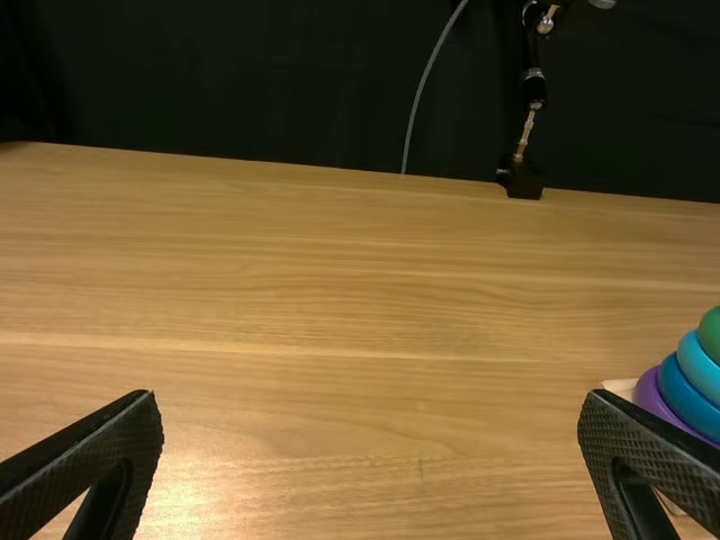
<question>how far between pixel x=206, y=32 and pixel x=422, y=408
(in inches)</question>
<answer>21.7 inches</answer>
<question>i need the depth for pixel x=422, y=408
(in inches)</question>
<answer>11.1 inches</answer>
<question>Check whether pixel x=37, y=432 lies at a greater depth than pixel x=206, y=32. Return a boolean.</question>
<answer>false</answer>
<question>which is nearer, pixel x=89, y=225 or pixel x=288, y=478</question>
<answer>pixel x=288, y=478</answer>
